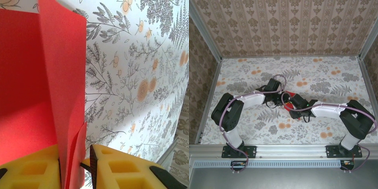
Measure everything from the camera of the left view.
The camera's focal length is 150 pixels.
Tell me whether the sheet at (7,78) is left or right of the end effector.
left
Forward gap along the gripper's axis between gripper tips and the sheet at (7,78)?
2.4 cm
